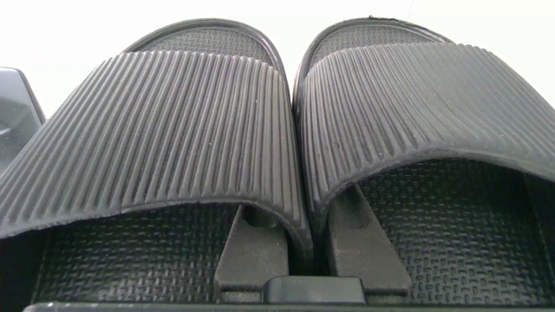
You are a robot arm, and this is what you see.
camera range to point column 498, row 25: 361 mm
